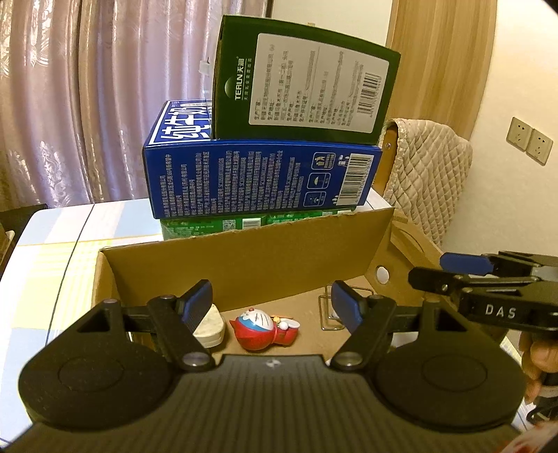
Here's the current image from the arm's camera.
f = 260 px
i need the depth for the spot at pixel x=366, y=250
Options: 52.8 cm | 33.3 cm

33.3 cm

Now find how far the blue carton at x=258, y=178 is from the counter at x=52, y=251.
Options: 17.6 cm | 36.8 cm | 8.5 cm | 76.7 cm

36.8 cm

Tell me the distance between the white block at x=213, y=328 and the dark green carton at x=303, y=84.
Options: 26.0 cm | 115.8 cm | 244.5 cm | 54.9 cm

26.0 cm

Compute the depth of the blue carton at x=258, y=178 in camera coordinates.
Options: 28.1 cm | 96.0 cm | 42.3 cm | 63.7 cm

28.1 cm

From the camera's point of view, is the quilted cover at x=425, y=174 more than 30 cm away?
Options: No | Yes

Yes

What distance is the curtain at x=87, y=87 from the camera at?
Options: 79.1 cm | 141.1 cm

79.1 cm

Of the counter at x=52, y=251 and the open cardboard box at x=244, y=258, which sits deeper in the scene?
Options: the open cardboard box | the counter

the counter

